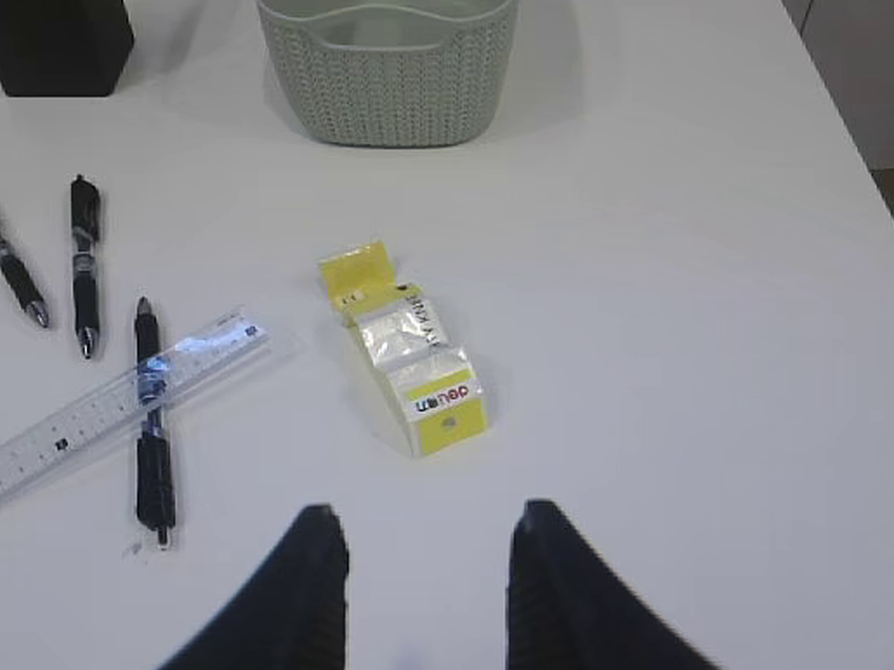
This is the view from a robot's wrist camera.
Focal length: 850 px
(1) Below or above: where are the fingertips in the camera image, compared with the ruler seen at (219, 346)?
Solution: Below.
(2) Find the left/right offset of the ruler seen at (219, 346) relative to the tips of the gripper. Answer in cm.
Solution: Left by 9.3 centimetres.
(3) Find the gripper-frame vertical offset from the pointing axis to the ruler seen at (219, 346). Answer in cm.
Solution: Down by 9.9 centimetres.
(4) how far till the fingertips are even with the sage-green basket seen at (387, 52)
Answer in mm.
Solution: 399 millimetres.
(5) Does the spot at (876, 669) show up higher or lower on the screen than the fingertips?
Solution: Lower.
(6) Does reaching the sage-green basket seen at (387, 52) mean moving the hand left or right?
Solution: Left.
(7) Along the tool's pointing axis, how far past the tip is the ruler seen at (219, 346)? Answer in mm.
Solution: 285 millimetres.
